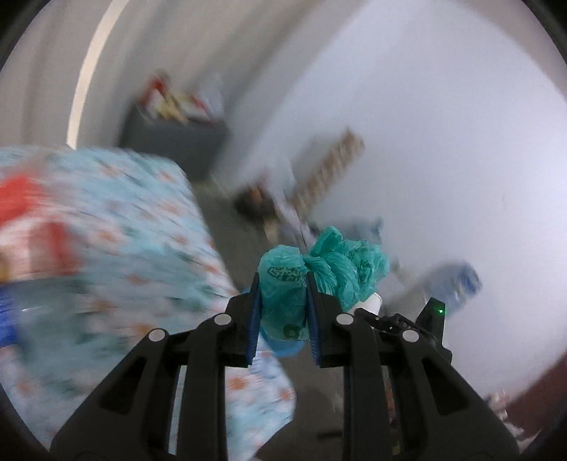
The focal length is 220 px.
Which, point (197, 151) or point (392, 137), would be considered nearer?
point (197, 151)

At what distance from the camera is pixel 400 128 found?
128.2cm

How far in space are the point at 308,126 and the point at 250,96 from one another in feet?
1.457

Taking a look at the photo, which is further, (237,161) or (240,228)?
(237,161)

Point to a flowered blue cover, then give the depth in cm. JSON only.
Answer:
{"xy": [117, 248], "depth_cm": 21.1}

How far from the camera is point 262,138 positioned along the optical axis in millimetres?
1248

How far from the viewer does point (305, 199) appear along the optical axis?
1.599 m

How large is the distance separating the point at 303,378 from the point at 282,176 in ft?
4.061

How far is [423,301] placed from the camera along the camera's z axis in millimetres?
1284

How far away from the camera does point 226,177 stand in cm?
141.0

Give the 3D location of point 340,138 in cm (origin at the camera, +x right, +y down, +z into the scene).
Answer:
(42.6, -67.5, 153.0)

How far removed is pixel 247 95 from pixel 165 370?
1.512 m

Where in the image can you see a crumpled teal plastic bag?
(329, 269)

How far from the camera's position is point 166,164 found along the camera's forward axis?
0.375 m

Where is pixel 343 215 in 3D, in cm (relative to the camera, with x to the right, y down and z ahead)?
(46.2, -9.1, 165.4)

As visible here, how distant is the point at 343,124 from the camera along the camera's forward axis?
4.898 ft

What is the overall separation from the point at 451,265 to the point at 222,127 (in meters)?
1.809

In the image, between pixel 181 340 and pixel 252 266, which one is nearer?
pixel 181 340

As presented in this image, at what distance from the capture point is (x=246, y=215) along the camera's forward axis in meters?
1.266
